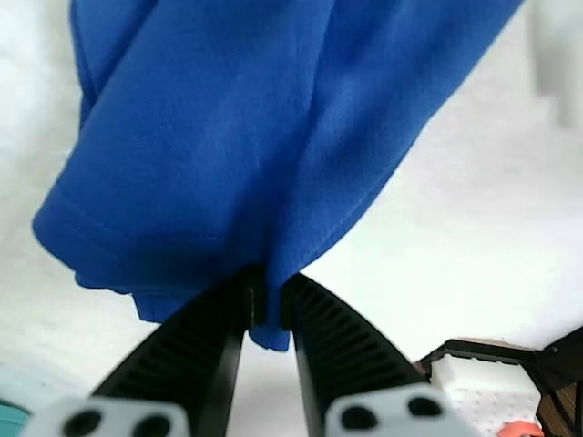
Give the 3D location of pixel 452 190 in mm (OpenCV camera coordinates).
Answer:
(60, -10, 153)

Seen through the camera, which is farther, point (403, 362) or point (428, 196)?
point (428, 196)

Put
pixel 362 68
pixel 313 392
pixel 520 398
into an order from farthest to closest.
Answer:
pixel 520 398 → pixel 362 68 → pixel 313 392

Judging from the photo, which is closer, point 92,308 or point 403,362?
point 403,362

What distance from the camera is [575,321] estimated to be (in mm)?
202

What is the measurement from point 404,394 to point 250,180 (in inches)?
3.29

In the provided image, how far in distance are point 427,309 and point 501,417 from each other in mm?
86

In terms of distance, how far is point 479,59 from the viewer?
0.12 meters

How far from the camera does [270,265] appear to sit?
0.451 feet

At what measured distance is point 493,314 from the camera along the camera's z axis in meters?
0.19

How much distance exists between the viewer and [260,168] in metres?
0.14

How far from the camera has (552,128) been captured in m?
0.14

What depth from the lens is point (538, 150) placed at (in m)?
0.15

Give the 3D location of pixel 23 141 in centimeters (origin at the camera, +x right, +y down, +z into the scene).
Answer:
(-8.2, -2.4, 12.7)

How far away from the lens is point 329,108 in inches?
5.07

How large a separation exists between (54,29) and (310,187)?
8.5 centimetres

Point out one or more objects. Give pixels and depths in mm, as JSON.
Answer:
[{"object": "blue fabric", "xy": [228, 137], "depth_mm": 131}]

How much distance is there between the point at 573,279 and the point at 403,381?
0.475 feet
